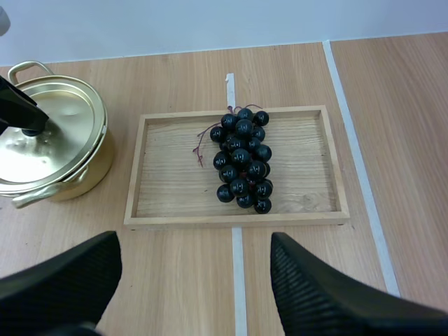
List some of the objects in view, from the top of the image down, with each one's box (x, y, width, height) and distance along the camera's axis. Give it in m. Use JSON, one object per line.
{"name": "gold metal pot", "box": [0, 61, 114, 148], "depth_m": 0.313}
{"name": "wooden tray", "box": [125, 106, 224, 123], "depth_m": 0.353}
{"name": "black grape bunch", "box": [210, 108, 63, 106], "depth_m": 0.302}

